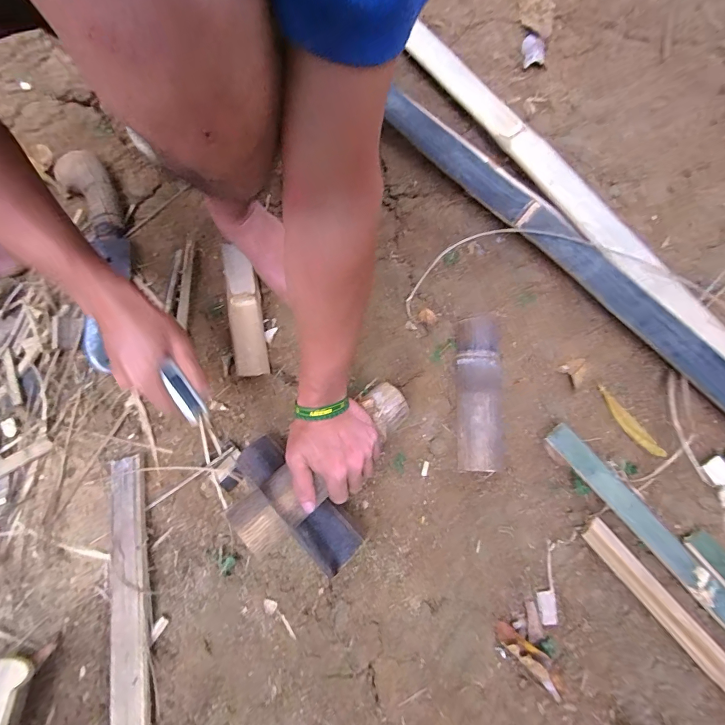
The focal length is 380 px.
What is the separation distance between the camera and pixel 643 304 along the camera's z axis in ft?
1.616

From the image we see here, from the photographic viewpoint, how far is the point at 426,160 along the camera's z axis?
0.614 m

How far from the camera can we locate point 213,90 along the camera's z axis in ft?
0.557

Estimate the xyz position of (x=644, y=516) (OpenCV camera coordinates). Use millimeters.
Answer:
(345, 188, 460)

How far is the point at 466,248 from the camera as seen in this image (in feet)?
1.969

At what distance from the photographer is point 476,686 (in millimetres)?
427

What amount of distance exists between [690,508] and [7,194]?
80.3 centimetres

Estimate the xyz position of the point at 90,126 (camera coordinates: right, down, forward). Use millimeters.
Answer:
(-472, -409, 653)

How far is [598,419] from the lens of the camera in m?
0.523

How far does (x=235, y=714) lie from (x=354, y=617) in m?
0.170

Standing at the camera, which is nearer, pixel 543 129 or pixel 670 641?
pixel 670 641

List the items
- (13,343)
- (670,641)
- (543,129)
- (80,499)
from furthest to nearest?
(543,129), (13,343), (80,499), (670,641)

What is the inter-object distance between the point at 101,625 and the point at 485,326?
0.631 metres

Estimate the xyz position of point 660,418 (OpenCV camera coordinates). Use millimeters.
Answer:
(408, 77, 515)

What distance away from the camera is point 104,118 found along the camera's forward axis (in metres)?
0.659

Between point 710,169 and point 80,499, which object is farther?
point 710,169

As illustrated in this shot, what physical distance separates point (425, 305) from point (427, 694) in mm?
484

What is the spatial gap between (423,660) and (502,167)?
68.0cm

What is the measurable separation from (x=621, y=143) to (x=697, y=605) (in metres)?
0.661

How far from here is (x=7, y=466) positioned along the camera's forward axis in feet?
1.673

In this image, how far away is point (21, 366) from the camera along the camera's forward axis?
21.46 inches

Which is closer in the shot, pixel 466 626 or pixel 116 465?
pixel 466 626

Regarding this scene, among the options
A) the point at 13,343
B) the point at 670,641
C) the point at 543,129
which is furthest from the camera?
the point at 543,129
